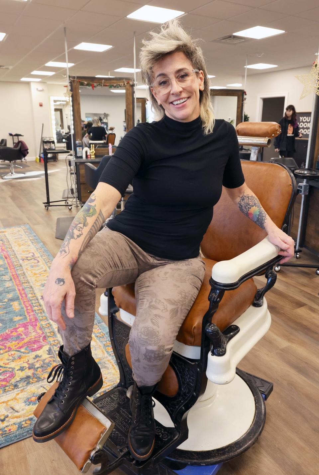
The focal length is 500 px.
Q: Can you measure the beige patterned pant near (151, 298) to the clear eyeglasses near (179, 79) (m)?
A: 0.64 meters
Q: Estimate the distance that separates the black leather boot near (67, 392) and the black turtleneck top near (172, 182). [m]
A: 0.64 meters
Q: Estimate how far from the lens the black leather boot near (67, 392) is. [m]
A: 1.31 meters
